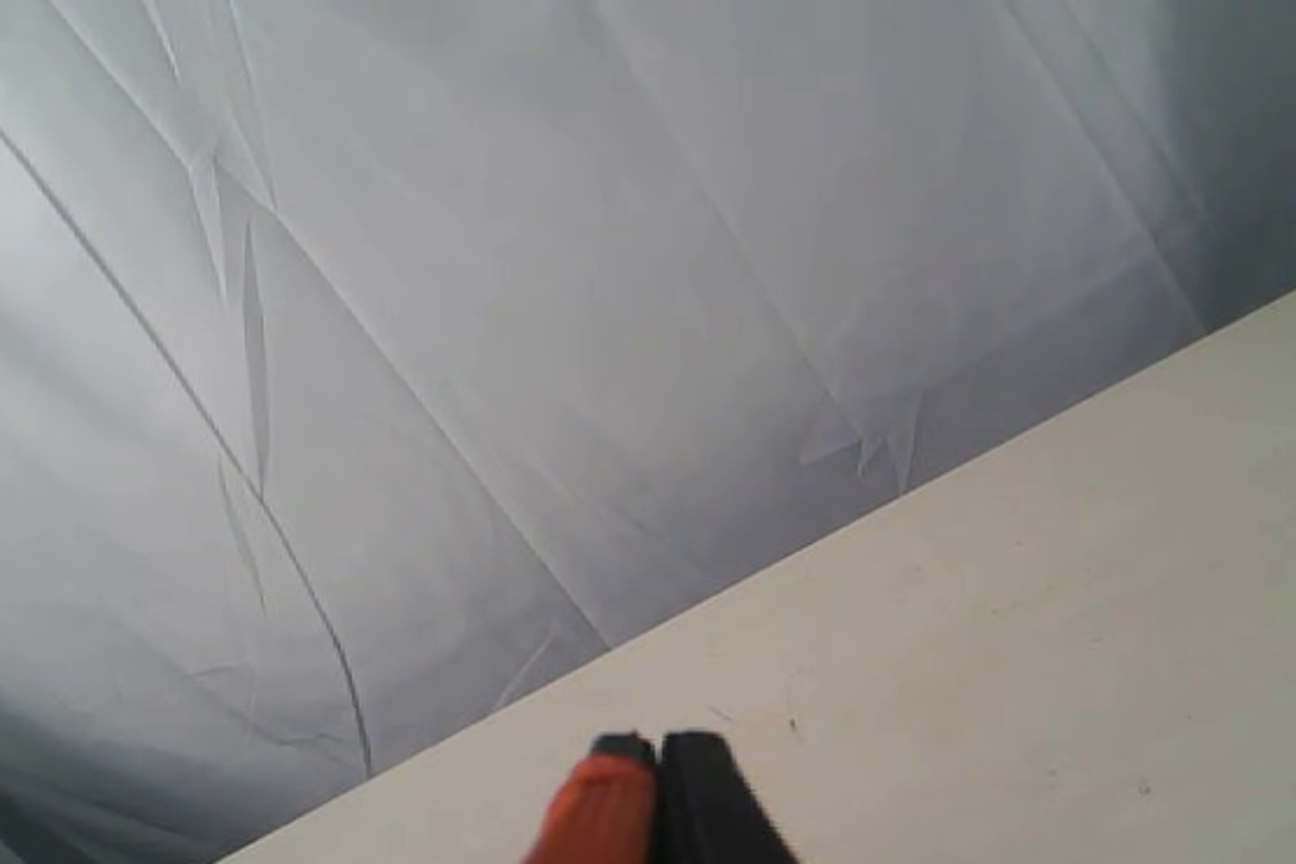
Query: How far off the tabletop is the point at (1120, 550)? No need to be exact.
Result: It's 0.00 m up.
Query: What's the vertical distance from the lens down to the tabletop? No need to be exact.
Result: It's 0.29 m up.
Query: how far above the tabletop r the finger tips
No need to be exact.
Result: The tips are 0.22 m up.
